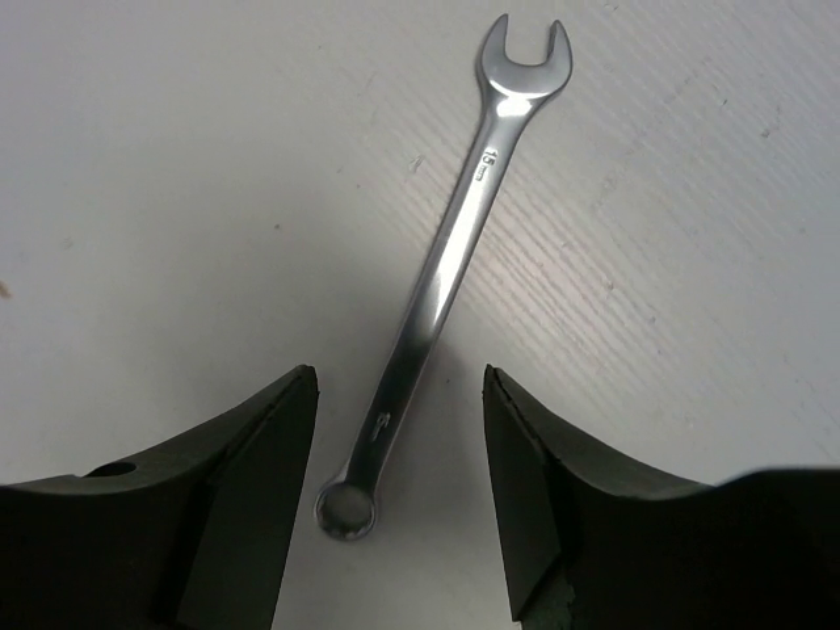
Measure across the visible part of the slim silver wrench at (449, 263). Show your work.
Physical span ≈ 17.4 cm
Endpoints: (346, 540), (524, 64)
Span in the image = √((524 - 346)² + (540 - 64)²) = 508 px
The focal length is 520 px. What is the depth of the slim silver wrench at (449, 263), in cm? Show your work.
Depth = focal length × physical span / span in the image = 520 × 17.4 / 508 = 17.8 cm
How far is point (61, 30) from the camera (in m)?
0.174
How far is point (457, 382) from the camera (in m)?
0.180
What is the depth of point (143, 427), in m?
0.184
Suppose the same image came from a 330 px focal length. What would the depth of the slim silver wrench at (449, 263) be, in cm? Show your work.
Depth = focal length × physical span / span in the image = 330 × 17.4 / 508 = 11.3 cm
